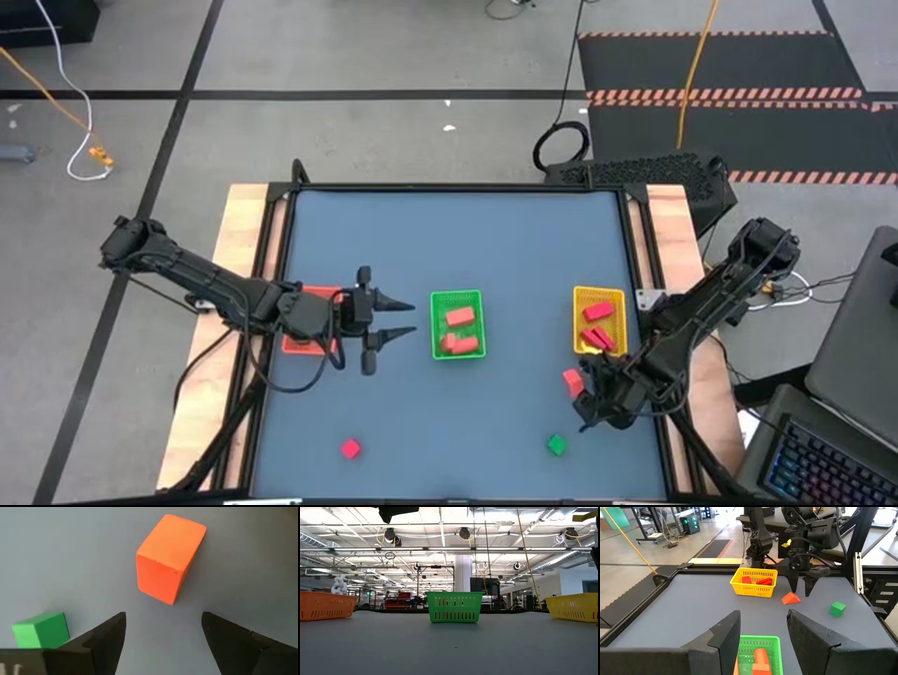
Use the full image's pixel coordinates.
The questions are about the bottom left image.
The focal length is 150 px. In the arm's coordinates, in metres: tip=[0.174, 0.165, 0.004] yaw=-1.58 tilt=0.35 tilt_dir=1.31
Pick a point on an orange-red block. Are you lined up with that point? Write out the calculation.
Orange-red block: at (170, 558)
Where the gripper would land: (168, 611)
Error right in the picture ≈ 0.006 m
Error up in the picture ≈ 0.042 m
Picture right, in the arm's axes = (cos(yaw), sin(yaw)) = (cos(-1.58), sin(-1.58)) = (-0.009, -1.000)
Picture up, in the arm's axes = (-sin(yaw), cos(yaw)) = (1.000, -0.009)
Move = error right × picture right + error up × picture up = 0.006 × (-0.009, -1.000) + 0.042 × (1.000, -0.009) = (0.042, -0.006) m
Target = tip + move = (0.174, 0.165) + (0.042, -0.006) = (0.216, 0.159) m
Distance to move = √(0.042² + (-0.006)²) = 0.042 m
Lined up (within 0.02 m)? 0.042 ≥ 0.02, so no
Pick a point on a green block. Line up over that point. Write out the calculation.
Green block: at (40, 629)
Where the gripper would land: (168, 611)
Error right in the picture ≈ -0.111 m
Error up in the picture ≈ -0.023 m
Picture right, in the arm's axes = (cos(yaw), sin(yaw)) = (cos(-1.58), sin(-1.58)) = (-0.009, -1.000)
Picture up, in the arm's axes = (-sin(yaw), cos(yaw)) = (1.000, -0.009)
Move = error right × picture right + error up × picture up = -0.111 × (-0.009, -1.000) + (-0.023) × (1.000, -0.009) = (-0.022, 0.111) m
Target = tip + move = (0.174, 0.165) + (-0.022, 0.111) = (0.152, 0.276) m
Distance to move = √((-0.022)² + 0.111²) = 0.113 m
Lined up to begin with (within 0.02 m)? 0.113 ≥ 0.02, so no
